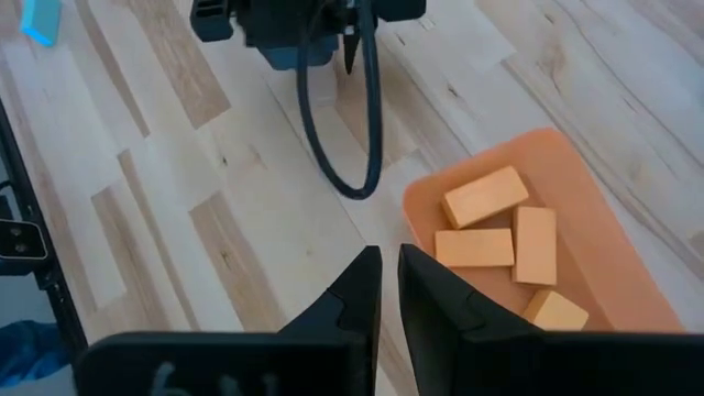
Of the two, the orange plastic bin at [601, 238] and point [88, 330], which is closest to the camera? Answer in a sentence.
Of the two, the orange plastic bin at [601, 238] and point [88, 330], the one nearest the camera is the orange plastic bin at [601, 238].

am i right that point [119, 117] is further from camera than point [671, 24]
Yes

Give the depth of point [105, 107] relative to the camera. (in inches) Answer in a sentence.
The distance between the camera and point [105, 107] comes out to 15.5 inches.

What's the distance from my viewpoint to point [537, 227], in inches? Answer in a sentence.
Looking through the camera, point [537, 227] is about 11.4 inches away.

